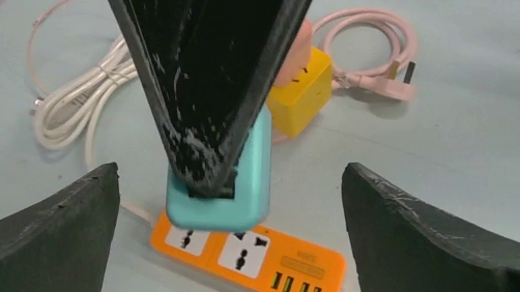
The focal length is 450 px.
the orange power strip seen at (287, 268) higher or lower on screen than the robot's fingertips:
lower
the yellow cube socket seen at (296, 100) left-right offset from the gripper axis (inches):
right: 2.0
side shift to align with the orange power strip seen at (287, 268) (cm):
right: 4.3
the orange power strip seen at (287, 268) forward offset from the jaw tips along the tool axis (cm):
5.0
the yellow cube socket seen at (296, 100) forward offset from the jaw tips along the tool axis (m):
0.156
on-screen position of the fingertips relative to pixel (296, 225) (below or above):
above
